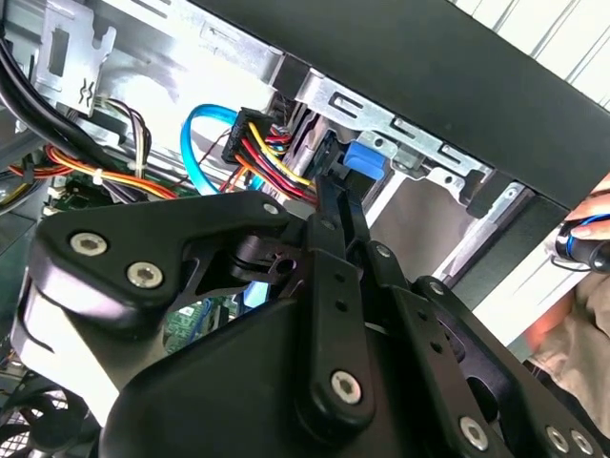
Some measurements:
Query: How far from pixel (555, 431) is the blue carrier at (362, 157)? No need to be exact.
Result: 11 centimetres
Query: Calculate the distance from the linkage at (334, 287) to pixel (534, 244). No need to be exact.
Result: 12 centimetres
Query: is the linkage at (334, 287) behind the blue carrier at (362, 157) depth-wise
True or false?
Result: false
